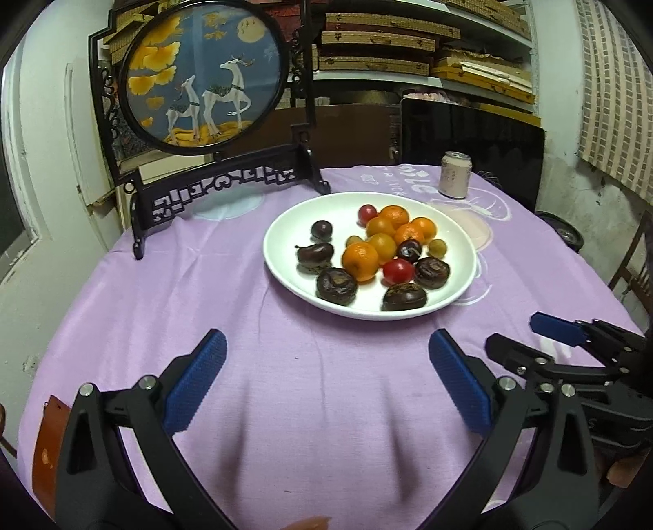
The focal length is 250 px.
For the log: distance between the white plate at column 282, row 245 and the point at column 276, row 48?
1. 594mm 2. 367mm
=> 2.
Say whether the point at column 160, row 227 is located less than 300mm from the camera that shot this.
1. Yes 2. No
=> 2.
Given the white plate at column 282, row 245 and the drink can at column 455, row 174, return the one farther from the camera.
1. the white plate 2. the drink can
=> 2.
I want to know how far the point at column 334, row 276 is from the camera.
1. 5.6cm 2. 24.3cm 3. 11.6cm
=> 2.
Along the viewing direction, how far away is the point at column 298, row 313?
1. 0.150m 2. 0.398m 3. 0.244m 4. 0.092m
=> 3.
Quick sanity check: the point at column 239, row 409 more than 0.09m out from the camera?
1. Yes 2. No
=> 1.
